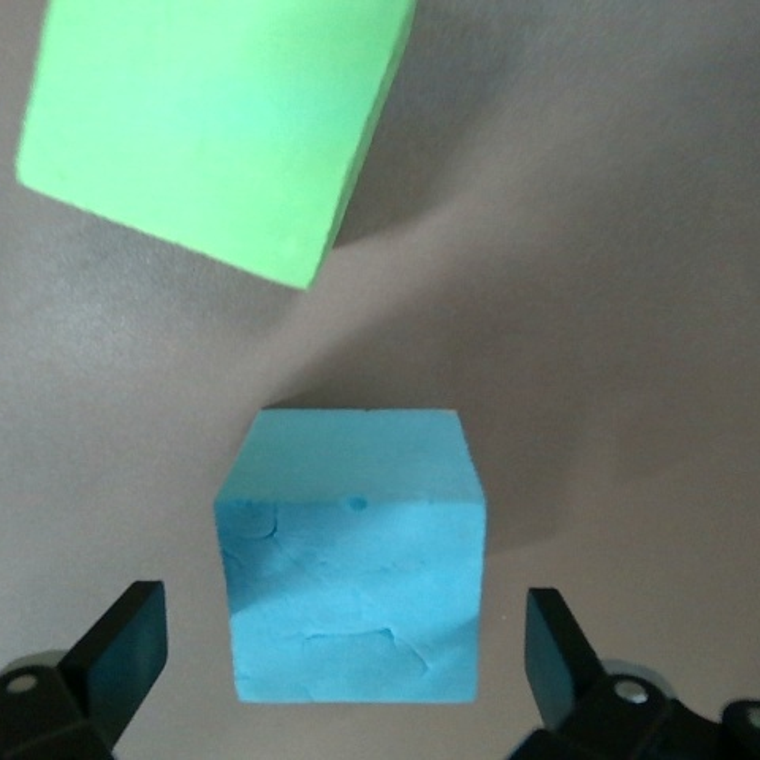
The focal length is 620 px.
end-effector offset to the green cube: Left by 2.0cm; up by 11.3cm; back by 4.6cm.
